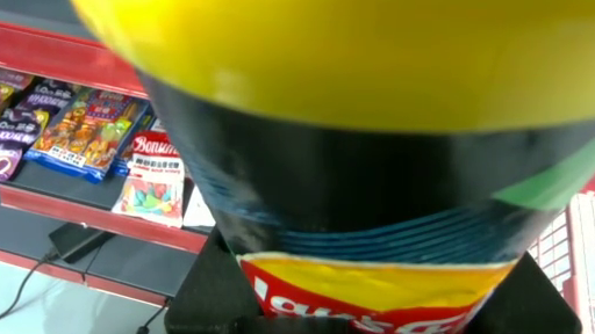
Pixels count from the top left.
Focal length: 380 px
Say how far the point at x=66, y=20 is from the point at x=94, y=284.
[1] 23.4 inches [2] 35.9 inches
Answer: [2] 35.9 inches
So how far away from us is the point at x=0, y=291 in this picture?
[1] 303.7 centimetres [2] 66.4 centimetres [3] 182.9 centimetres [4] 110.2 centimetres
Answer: [4] 110.2 centimetres
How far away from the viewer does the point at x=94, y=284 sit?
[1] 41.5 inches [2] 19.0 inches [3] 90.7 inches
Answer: [1] 41.5 inches
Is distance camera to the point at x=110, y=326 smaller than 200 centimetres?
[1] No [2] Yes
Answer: [2] Yes
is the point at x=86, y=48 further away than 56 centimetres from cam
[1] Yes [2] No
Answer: [2] No
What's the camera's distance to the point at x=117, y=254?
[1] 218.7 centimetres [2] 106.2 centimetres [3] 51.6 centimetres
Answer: [2] 106.2 centimetres
